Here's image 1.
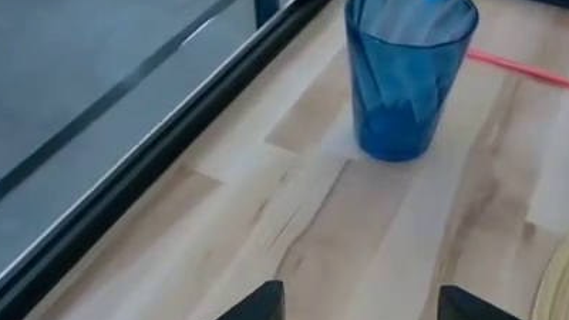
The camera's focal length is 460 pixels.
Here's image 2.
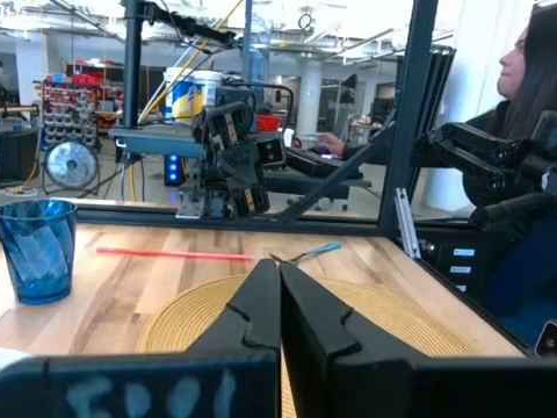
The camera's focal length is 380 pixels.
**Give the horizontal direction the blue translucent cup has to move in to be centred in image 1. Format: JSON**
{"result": "left"}

